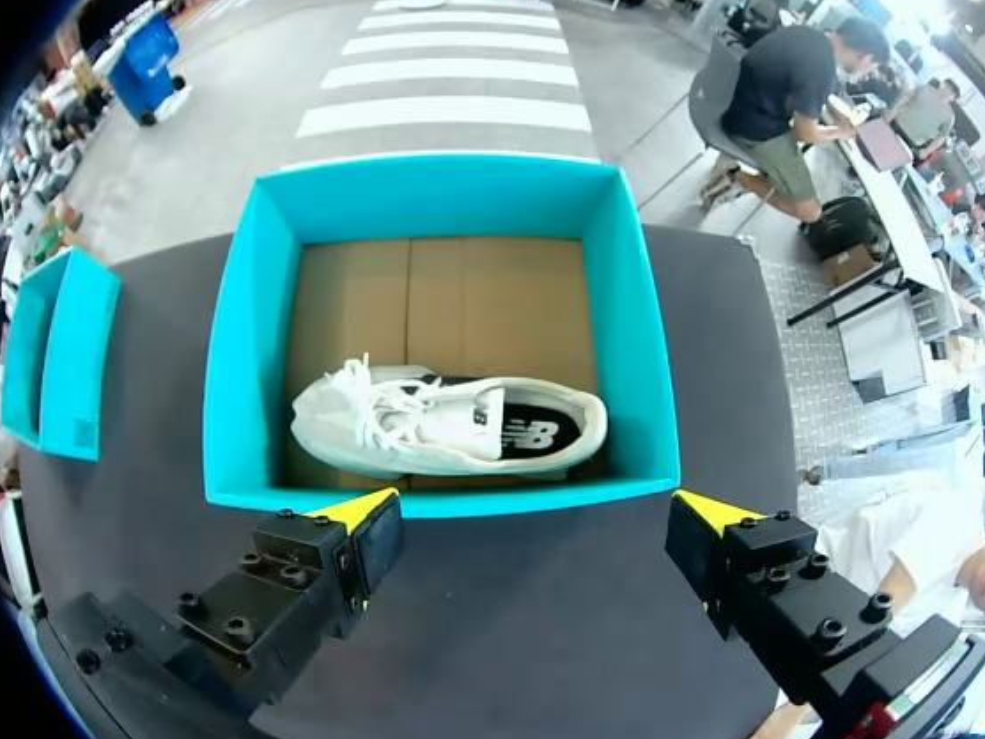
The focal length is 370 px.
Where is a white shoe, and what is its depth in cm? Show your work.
Pixel: (450, 424)
Edges: (443, 476), (454, 384)
Size in pixels = sqrt((454 - 443)^2 + (476 - 384)^2) = 93 px
Physical size: about 7.2 cm
Depth = focal length * physical size / size in pixels = 370 * 7.2 / 93 = 28.6 cm
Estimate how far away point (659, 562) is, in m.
0.37
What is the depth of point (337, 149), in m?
1.33
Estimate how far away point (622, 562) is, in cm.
36.8
